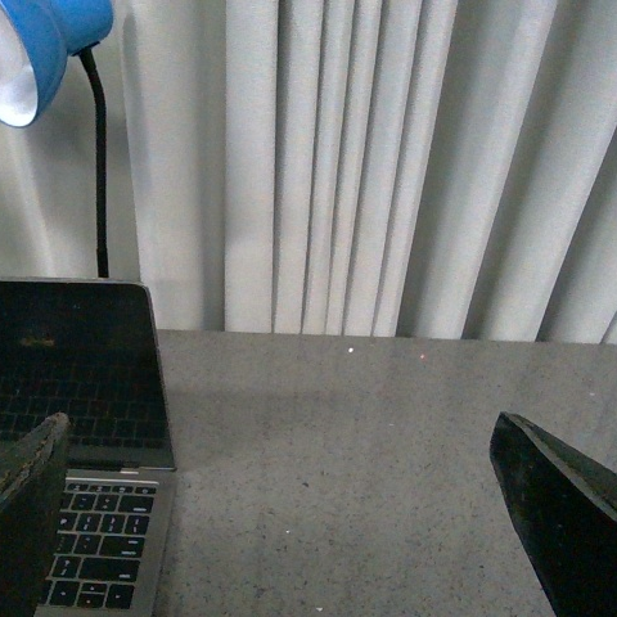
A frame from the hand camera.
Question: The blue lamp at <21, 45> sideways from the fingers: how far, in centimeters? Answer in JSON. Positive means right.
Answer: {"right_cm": -15.4}

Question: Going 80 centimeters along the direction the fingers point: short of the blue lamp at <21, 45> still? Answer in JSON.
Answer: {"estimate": false}

